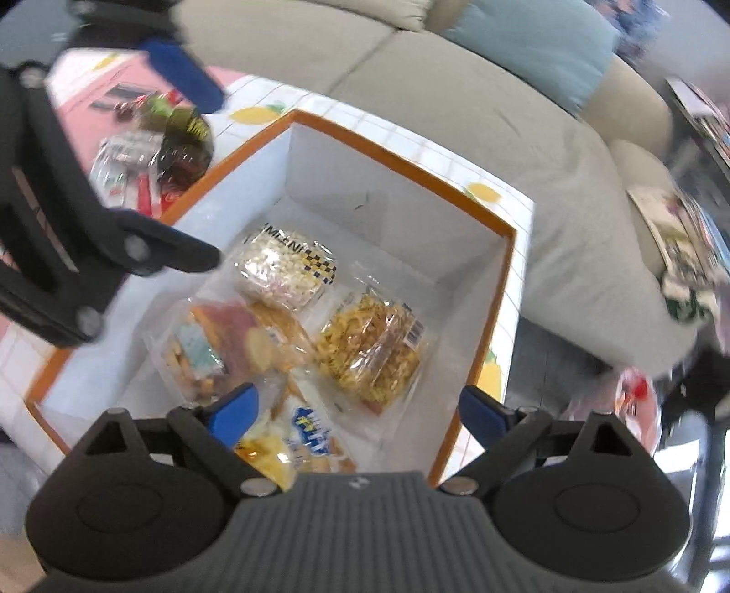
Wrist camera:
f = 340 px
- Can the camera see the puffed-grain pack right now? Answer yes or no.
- yes
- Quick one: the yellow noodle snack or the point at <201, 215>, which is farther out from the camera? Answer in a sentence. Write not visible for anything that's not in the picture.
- In this photo, of the point at <201, 215> and the yellow noodle snack, the more distant one is the yellow noodle snack.
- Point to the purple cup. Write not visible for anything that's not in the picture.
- not visible
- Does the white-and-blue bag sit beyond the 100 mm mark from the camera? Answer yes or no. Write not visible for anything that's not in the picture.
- yes
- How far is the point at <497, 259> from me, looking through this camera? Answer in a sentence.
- Looking through the camera, the point at <497, 259> is about 255 mm away.
